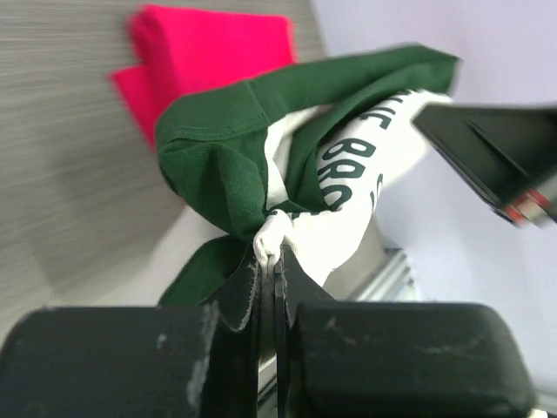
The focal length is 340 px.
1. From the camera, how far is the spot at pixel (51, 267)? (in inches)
11.1
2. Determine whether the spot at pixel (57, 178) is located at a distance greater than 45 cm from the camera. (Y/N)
N
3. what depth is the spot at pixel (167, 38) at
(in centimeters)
32.3
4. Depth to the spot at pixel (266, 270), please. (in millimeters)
118
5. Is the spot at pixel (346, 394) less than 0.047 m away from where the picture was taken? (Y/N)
Y
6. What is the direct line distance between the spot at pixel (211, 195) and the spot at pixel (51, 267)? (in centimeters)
20.2
